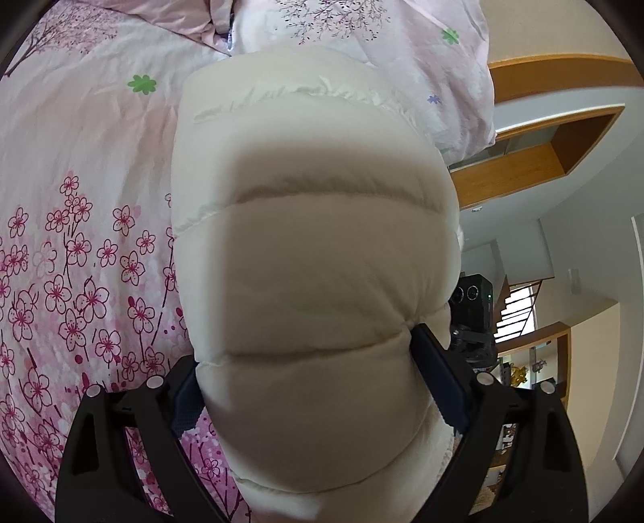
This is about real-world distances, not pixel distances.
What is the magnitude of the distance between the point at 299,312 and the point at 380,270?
3.4 cm

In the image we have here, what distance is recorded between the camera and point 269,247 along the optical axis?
0.079 meters

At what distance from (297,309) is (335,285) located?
1.5 centimetres

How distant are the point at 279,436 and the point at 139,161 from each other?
0.147 meters

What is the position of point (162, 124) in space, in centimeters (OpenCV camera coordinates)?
(-10.1, -8.6, 11.5)

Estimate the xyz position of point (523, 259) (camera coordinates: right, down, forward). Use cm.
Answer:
(312.2, -2.0, 287.9)

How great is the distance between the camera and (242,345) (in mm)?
76

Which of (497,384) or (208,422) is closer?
(497,384)

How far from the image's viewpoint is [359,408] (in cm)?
8.2

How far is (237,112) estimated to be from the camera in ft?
0.276

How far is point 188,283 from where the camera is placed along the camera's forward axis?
0.264 feet

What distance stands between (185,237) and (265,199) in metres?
0.034

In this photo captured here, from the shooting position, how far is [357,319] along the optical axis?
0.286 feet

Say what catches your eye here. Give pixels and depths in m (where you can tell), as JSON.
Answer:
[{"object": "cream quilted puffer jacket", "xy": [310, 258], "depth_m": 0.082}, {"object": "stand", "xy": [475, 340], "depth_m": 0.193}, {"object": "pink floral pillow", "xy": [362, 44]}, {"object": "pink cherry-blossom cover", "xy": [81, 250]}]

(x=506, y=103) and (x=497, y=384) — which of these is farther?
(x=506, y=103)

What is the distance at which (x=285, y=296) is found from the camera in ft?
0.260

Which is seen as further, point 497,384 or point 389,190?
point 389,190

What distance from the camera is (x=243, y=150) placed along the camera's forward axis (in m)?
0.080
